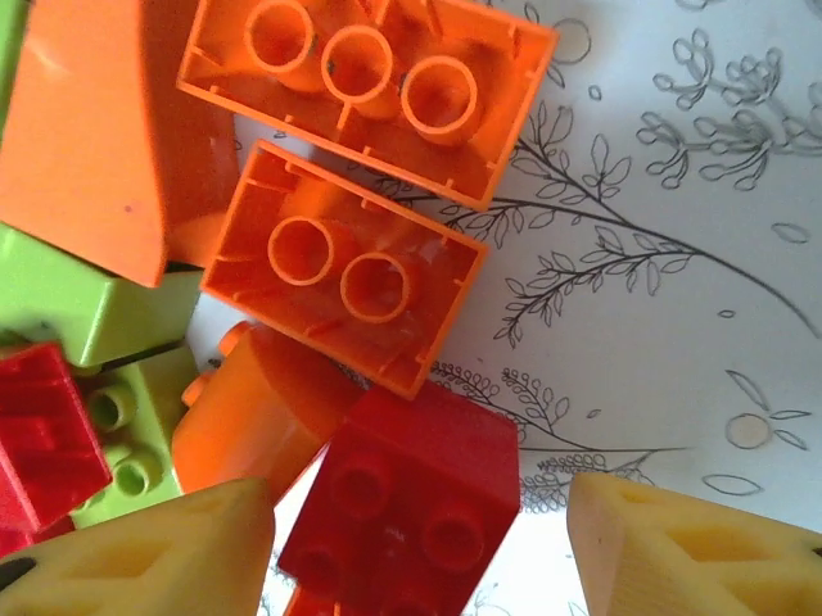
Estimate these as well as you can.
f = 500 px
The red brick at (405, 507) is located 0.014 m from the end effector's fingertips.
